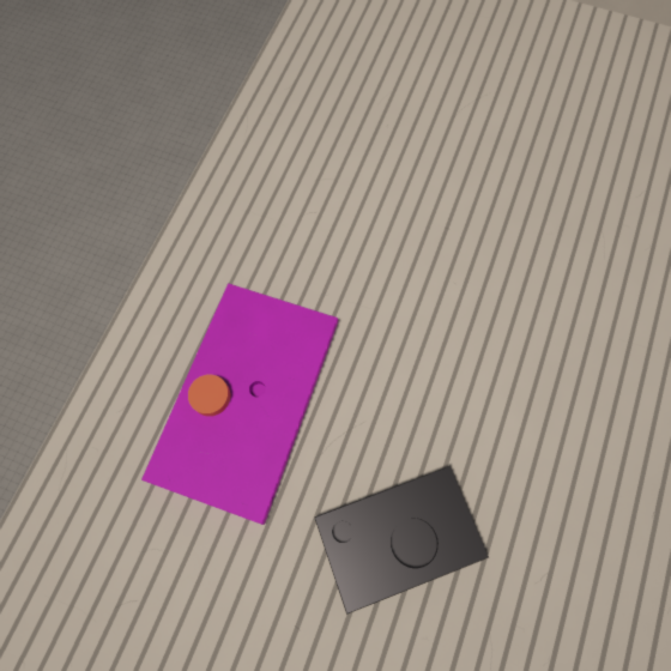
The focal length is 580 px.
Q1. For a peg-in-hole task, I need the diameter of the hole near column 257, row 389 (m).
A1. 0.009 m

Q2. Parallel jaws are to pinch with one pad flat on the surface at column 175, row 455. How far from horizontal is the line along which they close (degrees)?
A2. 90°

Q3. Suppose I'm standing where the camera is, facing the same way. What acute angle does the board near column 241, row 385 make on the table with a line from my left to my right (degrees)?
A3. 71°

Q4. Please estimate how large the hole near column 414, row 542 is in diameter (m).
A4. 0.023 m

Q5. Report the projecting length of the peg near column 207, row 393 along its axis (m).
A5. 0.007 m

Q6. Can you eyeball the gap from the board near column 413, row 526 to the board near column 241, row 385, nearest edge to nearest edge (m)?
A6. 0.022 m

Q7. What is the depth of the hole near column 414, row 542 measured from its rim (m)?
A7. 0.005 m

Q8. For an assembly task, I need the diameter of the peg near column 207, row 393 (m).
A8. 0.020 m

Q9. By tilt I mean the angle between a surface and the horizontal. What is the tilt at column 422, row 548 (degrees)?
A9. 0°

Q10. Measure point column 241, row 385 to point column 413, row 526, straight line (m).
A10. 0.112 m

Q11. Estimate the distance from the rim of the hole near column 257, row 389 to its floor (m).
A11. 0.007 m

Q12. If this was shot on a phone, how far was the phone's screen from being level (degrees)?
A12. 19°

